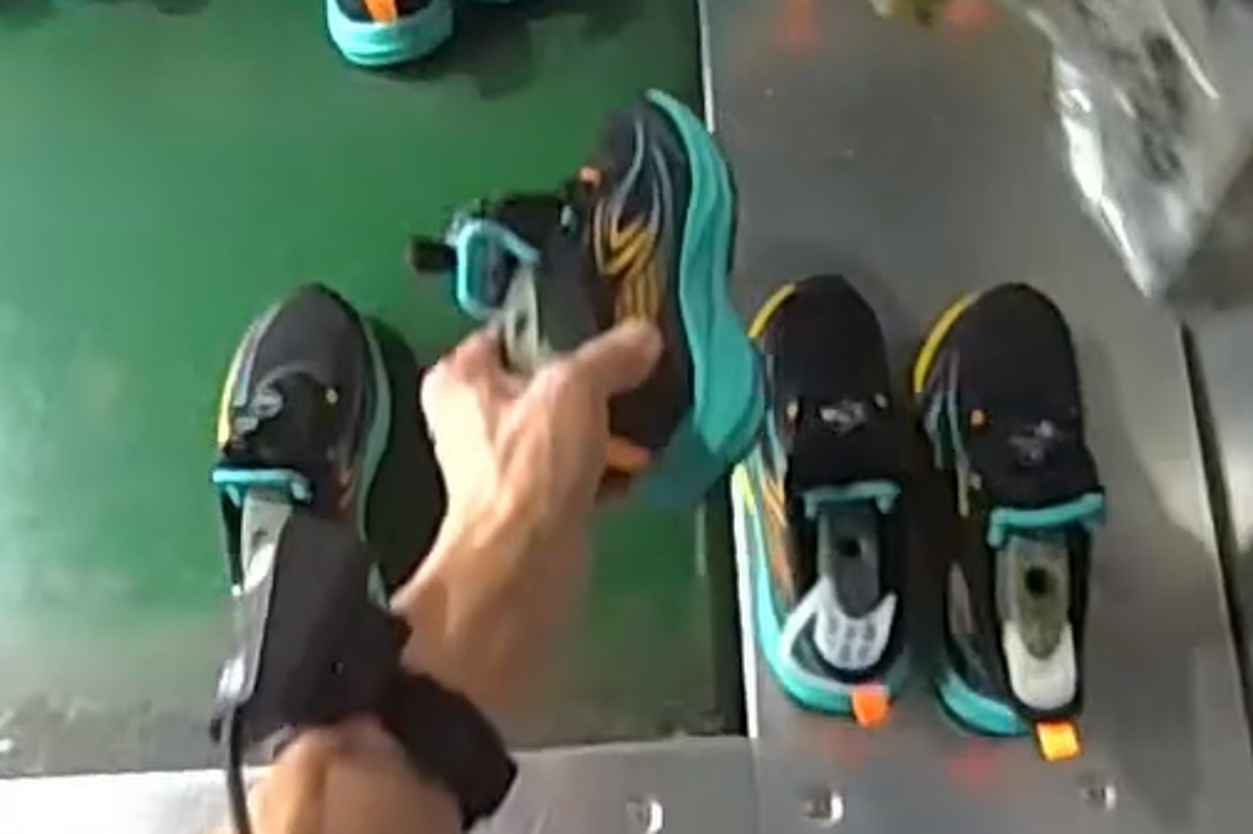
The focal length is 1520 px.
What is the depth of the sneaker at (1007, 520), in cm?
71.2
